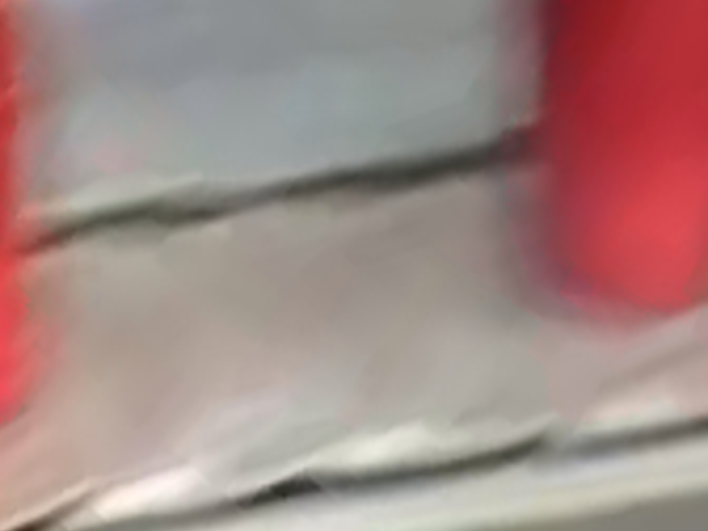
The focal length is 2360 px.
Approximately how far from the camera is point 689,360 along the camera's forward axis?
0.733 metres

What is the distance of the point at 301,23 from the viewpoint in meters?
1.048

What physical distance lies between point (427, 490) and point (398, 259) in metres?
0.124

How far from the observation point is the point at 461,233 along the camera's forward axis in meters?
0.779

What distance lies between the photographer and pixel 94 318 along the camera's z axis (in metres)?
0.717

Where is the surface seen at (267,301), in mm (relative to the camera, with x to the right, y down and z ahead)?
(-29, 12, 800)

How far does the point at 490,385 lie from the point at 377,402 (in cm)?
3.9

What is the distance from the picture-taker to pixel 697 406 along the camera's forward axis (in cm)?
74.0

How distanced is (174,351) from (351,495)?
8.4 cm

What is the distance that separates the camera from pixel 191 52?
110.1cm

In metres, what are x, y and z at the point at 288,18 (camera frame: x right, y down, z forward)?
(-0.029, -0.110, 1.050)

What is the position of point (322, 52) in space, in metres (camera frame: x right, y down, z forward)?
(-0.014, -0.095, 1.056)

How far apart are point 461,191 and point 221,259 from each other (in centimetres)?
8.5

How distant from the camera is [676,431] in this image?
0.709 m

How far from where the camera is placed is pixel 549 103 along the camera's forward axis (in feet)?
2.652

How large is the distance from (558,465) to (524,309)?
76 mm

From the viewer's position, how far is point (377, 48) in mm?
1039
